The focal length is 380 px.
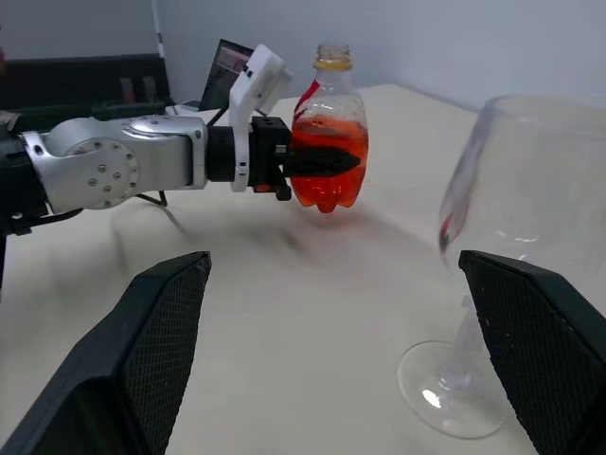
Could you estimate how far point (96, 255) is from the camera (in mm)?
336

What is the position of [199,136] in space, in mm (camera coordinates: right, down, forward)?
(-81, -72, 302)

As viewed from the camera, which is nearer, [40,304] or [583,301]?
[583,301]

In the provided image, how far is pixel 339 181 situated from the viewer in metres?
0.36

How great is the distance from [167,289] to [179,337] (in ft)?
0.04

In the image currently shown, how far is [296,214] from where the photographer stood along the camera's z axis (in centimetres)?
39.6

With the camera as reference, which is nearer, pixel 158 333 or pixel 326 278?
pixel 158 333

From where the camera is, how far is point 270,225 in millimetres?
379

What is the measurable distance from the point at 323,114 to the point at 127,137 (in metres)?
0.16

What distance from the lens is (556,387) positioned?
0.217 feet

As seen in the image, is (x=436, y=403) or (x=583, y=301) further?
(x=436, y=403)

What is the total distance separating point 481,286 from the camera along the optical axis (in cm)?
9.3

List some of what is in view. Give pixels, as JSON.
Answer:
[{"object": "glass", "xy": [515, 237]}]

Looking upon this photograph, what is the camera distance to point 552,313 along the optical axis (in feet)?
0.22

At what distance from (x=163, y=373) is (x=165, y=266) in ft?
0.08

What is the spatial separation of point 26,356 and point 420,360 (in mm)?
267

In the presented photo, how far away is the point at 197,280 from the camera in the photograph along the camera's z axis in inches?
3.65

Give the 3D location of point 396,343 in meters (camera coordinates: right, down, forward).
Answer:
(0.069, 0.083, 0.262)
